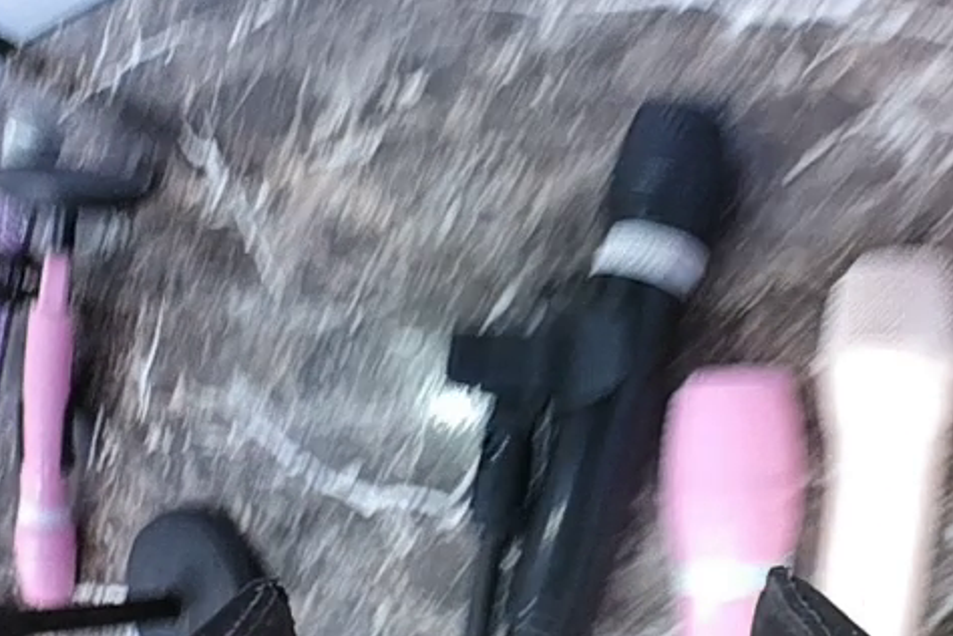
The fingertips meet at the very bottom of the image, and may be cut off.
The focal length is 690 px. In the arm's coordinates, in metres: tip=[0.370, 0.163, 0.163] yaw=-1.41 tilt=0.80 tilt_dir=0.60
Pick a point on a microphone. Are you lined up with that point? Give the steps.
Microphone: at (732, 471)
Where the gripper would land if lowered vertically: (684, 528)
Error right in the picture ≈ 0.016 m
Error up in the picture ≈ 0.018 m
Picture right, in the arm's axes = (cos(yaw), sin(yaw)) = (cos(-1.41), sin(-1.41)) = (0.160, -0.987)
Picture up, in the arm's axes = (-sin(yaw), cos(yaw)) = (0.987, 0.160)
Move = error right * picture right + error up * picture up = 0.016 * (0.160, -0.987) + 0.018 * (0.987, 0.160) = (0.020, -0.013) m
New position = tip + move = (0.370, 0.163) + (0.020, -0.013) = (0.390, 0.150) m
Distance to move = sqrt(0.020^2 + (-0.013)^2) = 0.024 m
Lined up (within 0.02 m)? 0.024 >= 0.02, so no
